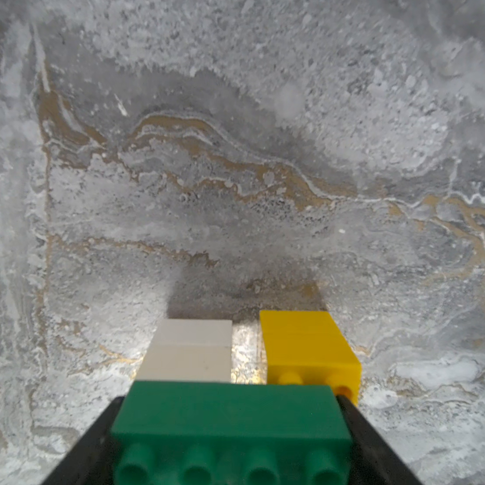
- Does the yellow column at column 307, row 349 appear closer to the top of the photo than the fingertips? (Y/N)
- Y
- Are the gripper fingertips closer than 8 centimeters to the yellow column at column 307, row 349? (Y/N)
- Y
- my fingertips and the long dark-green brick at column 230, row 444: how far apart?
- 24 millimeters
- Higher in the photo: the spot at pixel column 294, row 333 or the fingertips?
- the spot at pixel column 294, row 333
